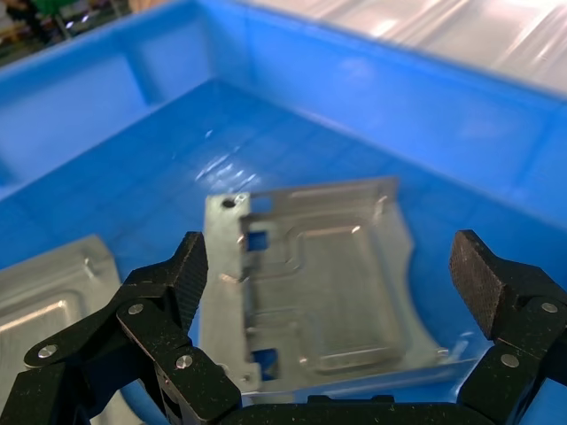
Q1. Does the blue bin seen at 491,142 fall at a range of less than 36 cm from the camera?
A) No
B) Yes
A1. B) Yes

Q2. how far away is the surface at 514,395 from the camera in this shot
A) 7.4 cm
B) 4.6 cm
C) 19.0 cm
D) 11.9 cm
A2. A) 7.4 cm

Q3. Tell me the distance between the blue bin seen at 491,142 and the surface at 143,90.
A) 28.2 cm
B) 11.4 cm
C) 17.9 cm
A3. A) 28.2 cm

